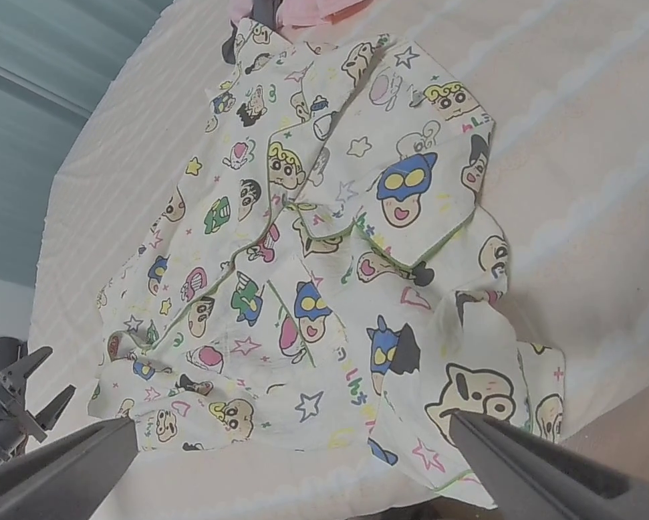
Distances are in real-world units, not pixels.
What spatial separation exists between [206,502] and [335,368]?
0.695ft

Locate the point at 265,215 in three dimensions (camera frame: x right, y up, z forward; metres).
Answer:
(-0.061, 0.046, 0.353)

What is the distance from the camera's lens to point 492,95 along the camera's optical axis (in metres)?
0.243

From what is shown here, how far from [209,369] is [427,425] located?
0.706 ft

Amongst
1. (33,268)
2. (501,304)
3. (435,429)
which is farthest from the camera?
(33,268)

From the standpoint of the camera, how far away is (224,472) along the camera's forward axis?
0.959 feet

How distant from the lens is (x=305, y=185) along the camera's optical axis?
1.103 feet

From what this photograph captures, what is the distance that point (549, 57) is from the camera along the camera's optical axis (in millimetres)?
221

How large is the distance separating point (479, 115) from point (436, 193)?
81mm

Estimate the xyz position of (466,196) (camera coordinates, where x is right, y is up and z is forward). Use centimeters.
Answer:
(9.7, 4.2, 22.7)

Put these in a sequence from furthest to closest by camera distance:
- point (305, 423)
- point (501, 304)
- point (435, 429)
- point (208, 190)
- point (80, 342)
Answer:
point (80, 342), point (208, 190), point (305, 423), point (501, 304), point (435, 429)

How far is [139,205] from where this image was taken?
56.3 centimetres

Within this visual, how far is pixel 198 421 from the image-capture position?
12.19 inches

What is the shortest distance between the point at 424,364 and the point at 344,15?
405 millimetres

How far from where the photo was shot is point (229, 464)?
291mm

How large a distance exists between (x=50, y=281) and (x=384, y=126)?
1.050m

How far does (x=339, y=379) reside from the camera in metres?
0.251

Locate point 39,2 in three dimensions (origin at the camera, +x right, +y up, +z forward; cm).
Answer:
(-114.4, 107.0, 91.1)

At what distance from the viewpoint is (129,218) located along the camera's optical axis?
57.3 cm

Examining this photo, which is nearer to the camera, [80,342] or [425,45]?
[425,45]

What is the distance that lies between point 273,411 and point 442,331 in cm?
16.4

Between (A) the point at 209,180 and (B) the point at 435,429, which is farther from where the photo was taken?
(A) the point at 209,180

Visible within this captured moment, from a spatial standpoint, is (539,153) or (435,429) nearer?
(435,429)
